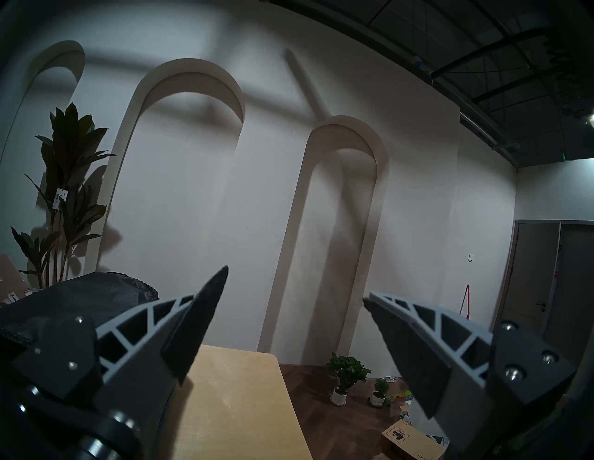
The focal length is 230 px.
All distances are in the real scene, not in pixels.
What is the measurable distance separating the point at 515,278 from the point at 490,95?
2649 millimetres

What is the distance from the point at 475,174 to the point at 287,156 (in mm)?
2514

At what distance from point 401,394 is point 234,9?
3.345 meters

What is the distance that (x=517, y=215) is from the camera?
2.835m

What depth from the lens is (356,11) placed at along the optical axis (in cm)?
291.7

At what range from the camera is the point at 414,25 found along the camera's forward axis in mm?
2763

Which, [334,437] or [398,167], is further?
[398,167]

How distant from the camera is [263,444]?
0.302m

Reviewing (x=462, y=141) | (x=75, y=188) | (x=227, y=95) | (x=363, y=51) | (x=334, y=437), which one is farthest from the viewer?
(x=462, y=141)

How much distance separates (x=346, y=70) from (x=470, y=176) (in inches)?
79.06

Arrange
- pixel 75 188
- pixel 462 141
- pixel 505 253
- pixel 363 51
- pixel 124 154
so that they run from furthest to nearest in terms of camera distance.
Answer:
pixel 505 253
pixel 462 141
pixel 363 51
pixel 124 154
pixel 75 188

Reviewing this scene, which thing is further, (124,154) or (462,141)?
(462,141)

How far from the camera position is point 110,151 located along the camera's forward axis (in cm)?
130.2

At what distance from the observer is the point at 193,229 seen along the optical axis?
165.8 cm

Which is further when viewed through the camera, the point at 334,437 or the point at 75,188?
the point at 75,188

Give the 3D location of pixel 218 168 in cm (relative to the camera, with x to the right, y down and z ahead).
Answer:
(-57.4, -47.1, 170.1)

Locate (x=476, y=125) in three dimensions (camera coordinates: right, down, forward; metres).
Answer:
(2.287, -1.306, 2.425)

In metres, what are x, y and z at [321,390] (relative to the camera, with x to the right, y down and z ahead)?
(0.213, 1.218, 1.596)

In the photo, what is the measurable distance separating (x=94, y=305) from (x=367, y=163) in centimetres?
218.1

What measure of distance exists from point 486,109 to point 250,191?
3906 millimetres

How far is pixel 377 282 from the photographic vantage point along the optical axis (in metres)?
1.900

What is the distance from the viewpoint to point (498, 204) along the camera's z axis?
107.07 inches

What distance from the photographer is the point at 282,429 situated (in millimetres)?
345
